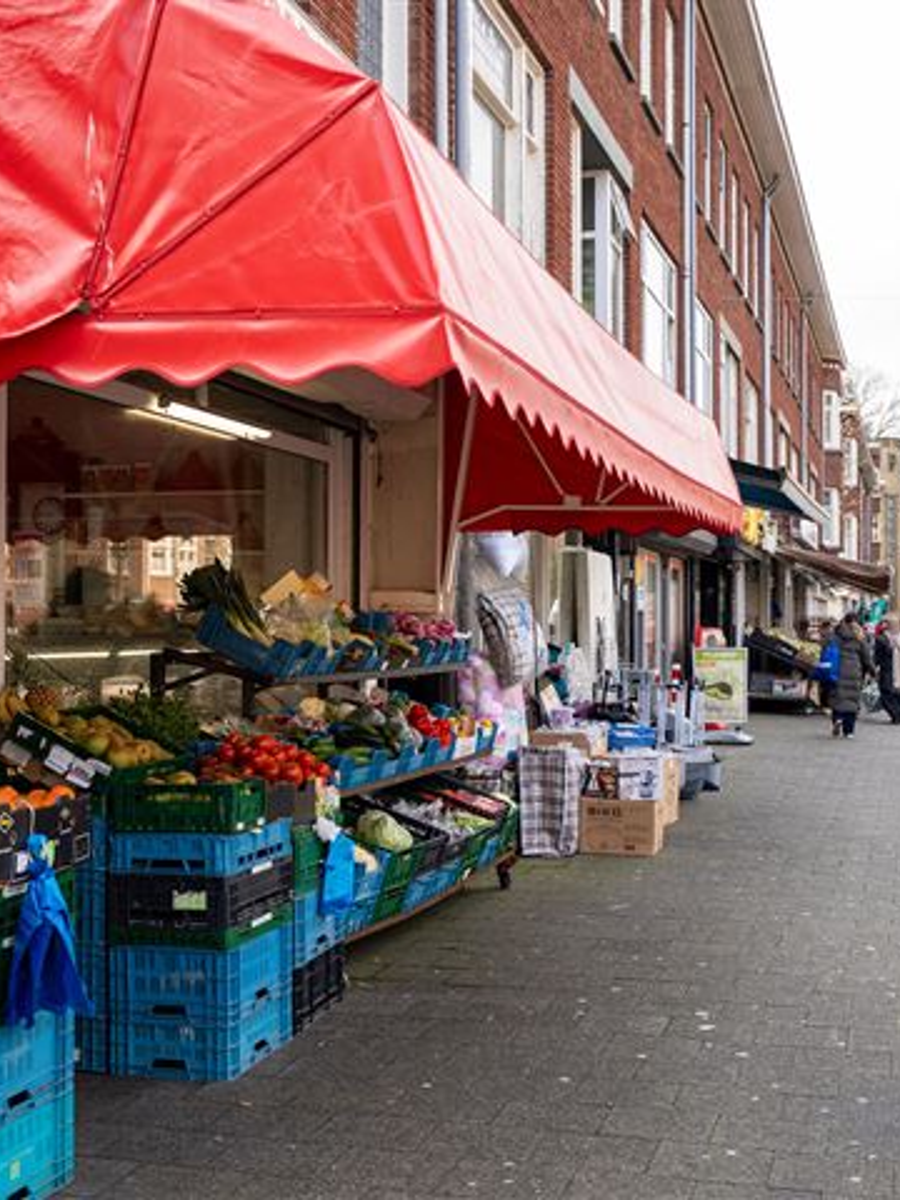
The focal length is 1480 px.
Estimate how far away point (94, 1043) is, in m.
5.684
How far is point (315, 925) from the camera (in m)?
6.316
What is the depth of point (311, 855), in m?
6.209
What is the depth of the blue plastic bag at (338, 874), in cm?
643.2
